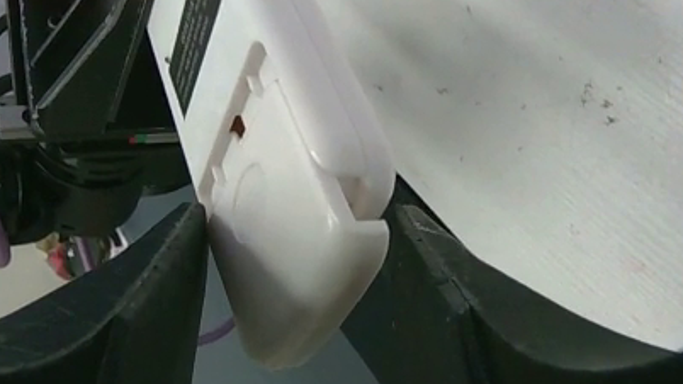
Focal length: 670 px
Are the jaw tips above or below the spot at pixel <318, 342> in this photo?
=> Above.
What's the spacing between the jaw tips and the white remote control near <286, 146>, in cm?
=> About 3.2 centimetres.
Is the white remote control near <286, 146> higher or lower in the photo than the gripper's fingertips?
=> Higher.
